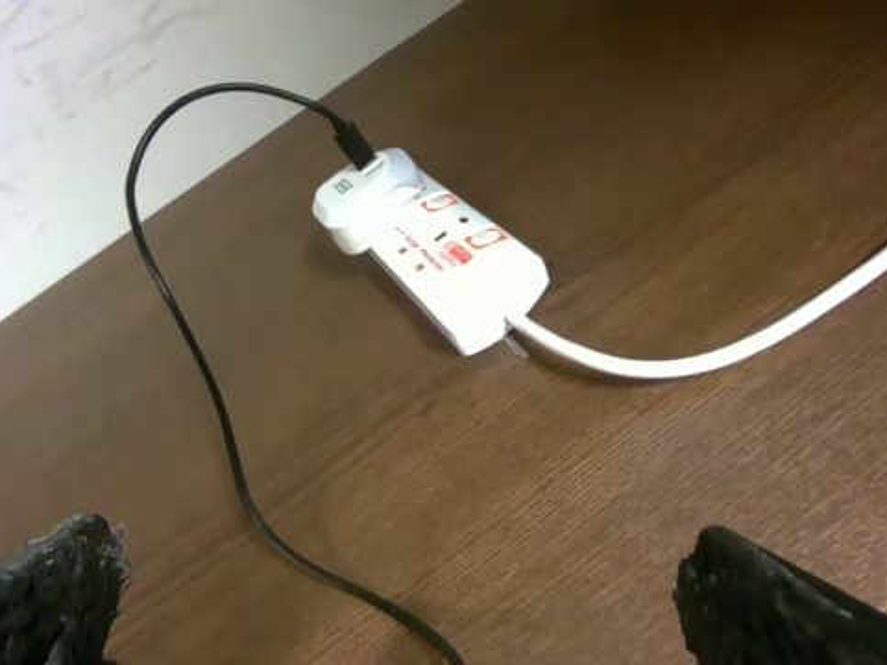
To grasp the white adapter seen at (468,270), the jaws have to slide right.
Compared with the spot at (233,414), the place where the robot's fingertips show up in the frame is lower.
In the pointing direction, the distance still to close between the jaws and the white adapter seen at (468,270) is 24 centimetres.
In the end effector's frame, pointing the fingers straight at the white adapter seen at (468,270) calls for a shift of 3 centimetres to the right and 4 centimetres down.
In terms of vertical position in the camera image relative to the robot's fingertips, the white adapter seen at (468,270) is further up.
